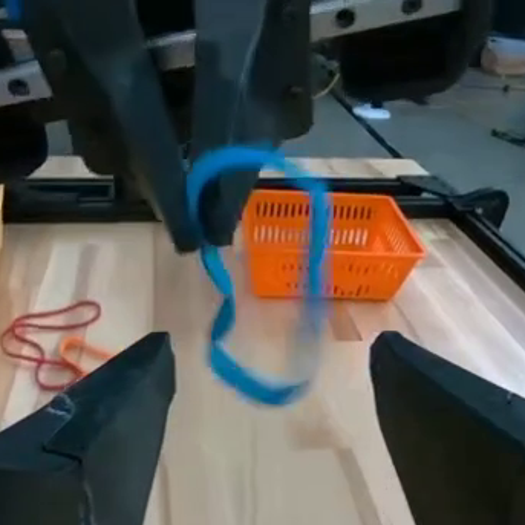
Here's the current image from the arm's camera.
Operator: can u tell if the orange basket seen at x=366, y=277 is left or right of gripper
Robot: Right.
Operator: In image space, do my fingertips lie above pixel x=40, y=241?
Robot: No.
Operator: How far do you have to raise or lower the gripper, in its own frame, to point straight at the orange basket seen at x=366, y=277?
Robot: It's 3.8 inches down.
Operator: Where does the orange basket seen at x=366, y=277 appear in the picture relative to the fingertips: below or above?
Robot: In the picture, the orange basket seen at x=366, y=277 is above the fingertips.
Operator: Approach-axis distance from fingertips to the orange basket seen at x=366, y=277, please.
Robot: Roughly 11.8 inches ahead of the tips.
